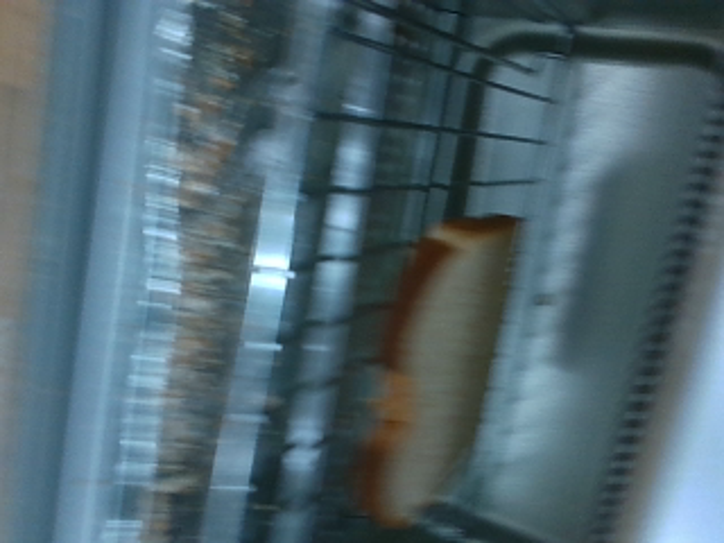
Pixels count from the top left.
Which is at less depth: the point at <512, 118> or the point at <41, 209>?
The point at <41, 209>.

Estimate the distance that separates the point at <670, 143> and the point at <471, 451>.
6.5 inches.

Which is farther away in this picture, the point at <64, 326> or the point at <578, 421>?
The point at <578, 421>.

